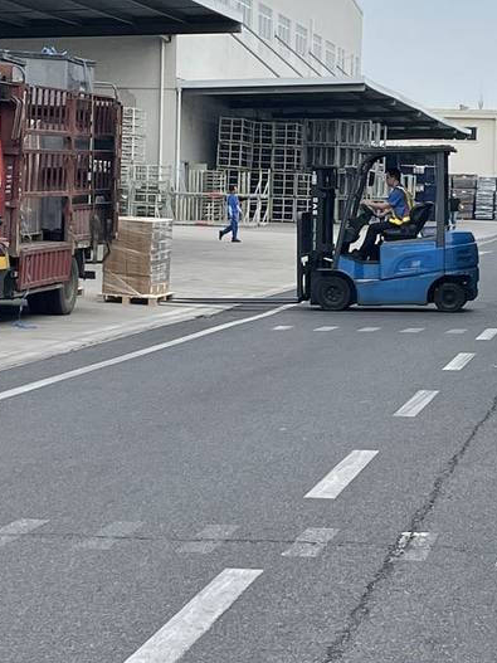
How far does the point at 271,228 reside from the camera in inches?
2428

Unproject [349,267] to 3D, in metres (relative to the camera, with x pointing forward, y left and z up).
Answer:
(23.18, -1.40, 0.89)

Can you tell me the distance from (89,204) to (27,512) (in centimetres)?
1519

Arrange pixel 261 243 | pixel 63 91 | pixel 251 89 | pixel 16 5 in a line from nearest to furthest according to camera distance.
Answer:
pixel 63 91 → pixel 16 5 → pixel 261 243 → pixel 251 89

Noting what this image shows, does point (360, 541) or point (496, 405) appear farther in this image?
point (496, 405)

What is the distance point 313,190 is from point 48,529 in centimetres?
1502

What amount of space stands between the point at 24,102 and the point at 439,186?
5.69 m

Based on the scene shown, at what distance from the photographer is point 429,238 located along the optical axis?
22955 mm

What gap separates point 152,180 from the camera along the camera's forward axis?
56534 millimetres

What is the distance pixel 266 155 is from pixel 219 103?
3.41 meters

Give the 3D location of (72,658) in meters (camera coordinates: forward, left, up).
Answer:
(6.01, 0.63, -1.17)

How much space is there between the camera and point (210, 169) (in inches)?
2466

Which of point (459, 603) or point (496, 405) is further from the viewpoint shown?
point (496, 405)

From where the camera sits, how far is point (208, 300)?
2588 cm

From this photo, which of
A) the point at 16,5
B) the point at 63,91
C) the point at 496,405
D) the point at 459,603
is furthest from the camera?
the point at 16,5

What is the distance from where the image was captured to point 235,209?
46.6 m

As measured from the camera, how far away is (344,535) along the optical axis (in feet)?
26.8

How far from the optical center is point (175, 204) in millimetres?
58789

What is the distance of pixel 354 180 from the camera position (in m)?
22.2

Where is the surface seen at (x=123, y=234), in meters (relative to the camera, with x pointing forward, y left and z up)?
(25.18, 1.87, 1.46)

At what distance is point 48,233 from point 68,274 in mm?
888

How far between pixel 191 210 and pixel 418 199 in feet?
126

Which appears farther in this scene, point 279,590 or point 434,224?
point 434,224
